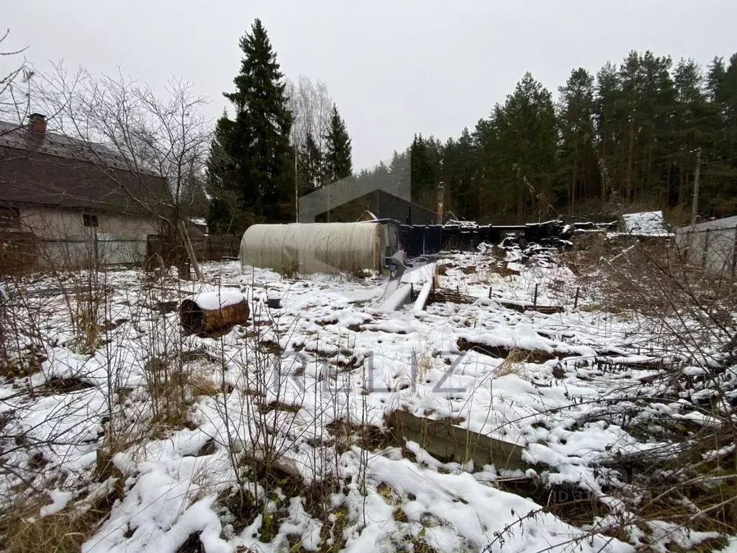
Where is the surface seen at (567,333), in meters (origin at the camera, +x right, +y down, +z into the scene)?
(2.70, 0.78, 4.15)

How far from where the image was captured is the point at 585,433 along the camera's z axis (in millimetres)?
2146

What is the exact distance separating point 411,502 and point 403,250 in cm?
971

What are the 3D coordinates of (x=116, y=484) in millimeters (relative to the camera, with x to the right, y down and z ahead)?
(-1445, 1189, 1754)

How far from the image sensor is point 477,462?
2.01m

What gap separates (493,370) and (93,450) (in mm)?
3218

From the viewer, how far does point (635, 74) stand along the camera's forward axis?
64.3 ft

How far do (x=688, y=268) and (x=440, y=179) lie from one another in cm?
3096

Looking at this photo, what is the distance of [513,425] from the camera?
2.22m

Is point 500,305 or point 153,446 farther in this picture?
point 500,305

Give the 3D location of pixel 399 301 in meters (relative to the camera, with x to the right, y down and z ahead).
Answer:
(0.56, 0.45, 5.59)

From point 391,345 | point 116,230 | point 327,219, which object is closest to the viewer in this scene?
point 391,345

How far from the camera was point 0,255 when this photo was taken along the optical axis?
260 cm

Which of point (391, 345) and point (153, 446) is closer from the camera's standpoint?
point (153, 446)

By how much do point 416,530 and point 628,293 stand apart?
3.14 metres

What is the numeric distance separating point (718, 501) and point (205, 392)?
10.8 ft

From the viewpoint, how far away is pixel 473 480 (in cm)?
180

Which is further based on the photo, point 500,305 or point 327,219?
point 327,219

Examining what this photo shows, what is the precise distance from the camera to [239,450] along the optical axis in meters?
1.91

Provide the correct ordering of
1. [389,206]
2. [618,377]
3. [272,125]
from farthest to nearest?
1. [389,206]
2. [272,125]
3. [618,377]

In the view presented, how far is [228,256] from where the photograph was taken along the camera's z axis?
14.7 metres

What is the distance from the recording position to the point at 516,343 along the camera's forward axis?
12.2 feet

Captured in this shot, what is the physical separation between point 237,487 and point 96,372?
226 cm
